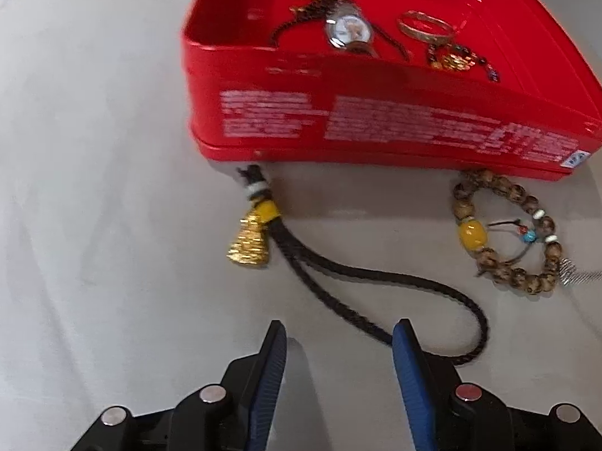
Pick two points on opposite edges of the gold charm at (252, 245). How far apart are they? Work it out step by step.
Physical size ≈ 1.9 cm
Opposite edges: (244, 265), (262, 223)
Size in pixels = √((262 − 244)² + (265 − 223)²) = 46 px
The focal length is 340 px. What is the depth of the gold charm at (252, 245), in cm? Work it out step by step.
Depth = focal length × physical size / size in pixels = 340 × 1.9 / 46 = 14.0 cm
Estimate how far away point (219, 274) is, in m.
0.134
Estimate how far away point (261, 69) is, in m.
0.105
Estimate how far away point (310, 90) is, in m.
0.118
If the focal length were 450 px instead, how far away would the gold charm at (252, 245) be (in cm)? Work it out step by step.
Depth = focal length × physical size / size in pixels = 450 × 1.9 / 46 = 18.6 cm
